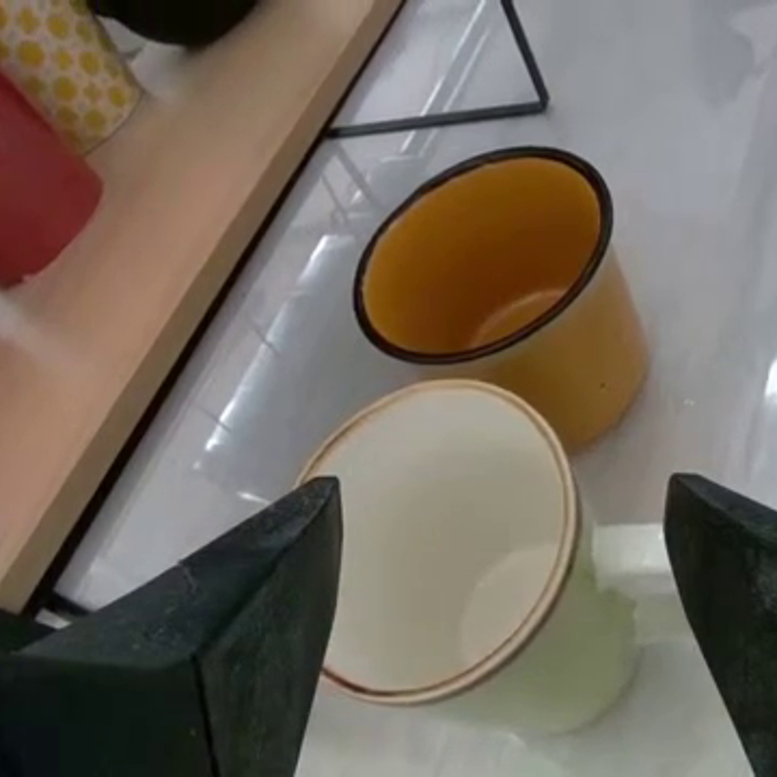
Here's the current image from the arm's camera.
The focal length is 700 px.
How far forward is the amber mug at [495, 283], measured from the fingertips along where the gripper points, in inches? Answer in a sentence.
Along the tool axis, the amber mug at [495, 283] sits beyond the tool tip by 10.1 inches.
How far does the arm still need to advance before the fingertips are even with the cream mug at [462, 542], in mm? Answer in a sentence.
The remaining forward travel before the fingers are even with the cream mug at [462, 542] is 72 millimeters.
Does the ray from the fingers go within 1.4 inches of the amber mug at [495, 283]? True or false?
True
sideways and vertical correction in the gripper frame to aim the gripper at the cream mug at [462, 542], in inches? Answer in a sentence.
The in-plane displacement from the gripper axis to the cream mug at [462, 542] amounts to 0.2 inches left and 1.9 inches down.
